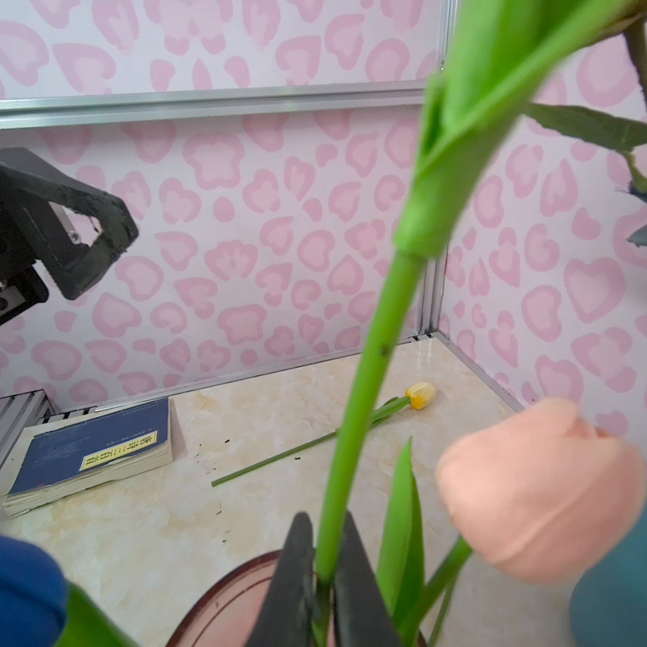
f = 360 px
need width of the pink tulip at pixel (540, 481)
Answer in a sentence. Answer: The real-world width of the pink tulip at pixel (540, 481) is close to 44 mm.
